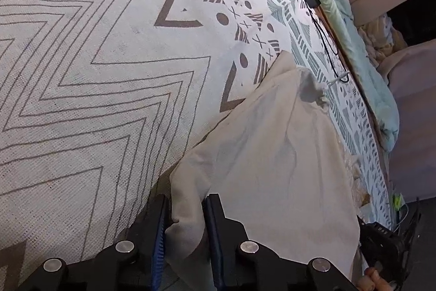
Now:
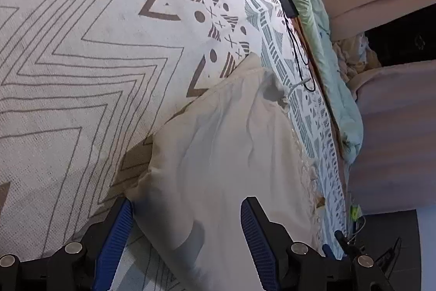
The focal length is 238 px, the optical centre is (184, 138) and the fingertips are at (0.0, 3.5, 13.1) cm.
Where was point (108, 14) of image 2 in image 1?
[119, 30]
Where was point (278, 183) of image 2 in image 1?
[327, 190]
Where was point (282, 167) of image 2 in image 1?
[330, 172]
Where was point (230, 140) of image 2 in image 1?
[270, 151]
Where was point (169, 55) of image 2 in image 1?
[196, 67]
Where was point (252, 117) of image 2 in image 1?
[292, 123]
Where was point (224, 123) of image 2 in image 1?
[262, 134]
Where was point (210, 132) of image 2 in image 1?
[248, 146]
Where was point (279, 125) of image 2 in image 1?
[322, 127]
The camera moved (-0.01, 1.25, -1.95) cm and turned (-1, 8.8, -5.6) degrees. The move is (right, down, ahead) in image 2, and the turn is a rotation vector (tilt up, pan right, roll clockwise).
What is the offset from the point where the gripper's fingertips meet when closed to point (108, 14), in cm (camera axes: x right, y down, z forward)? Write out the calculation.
Match in image 1: (119, 30)
Lens distortion: too large to triangulate
Estimated depth ≈ 14.1 cm
Right of the camera ≈ -5.2 cm
Down from the camera ≈ -8.5 cm
Offset = (right, down, depth) - fingertips = (-5.2, -8.5, 14.1) - (0.0, 3.5, 13.1) = (-5.2, -12.0, 1.0) cm
If I closed now, would that point be between the fingertips? no
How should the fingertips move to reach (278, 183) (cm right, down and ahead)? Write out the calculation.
Match in image 1: (327, 190)
Lens distortion: too large to triangulate
Estimated depth ≈ 26.6 cm
Right of the camera ≈ 11.2 cm
Down from the camera ≈ 5.3 cm
Offset = (right, down, depth) - fingertips = (11.2, 5.3, 26.6) - (0.0, 3.5, 13.1) = (11.2, 1.8, 13.5) cm
If I closed now, would that point be between the fingertips? no
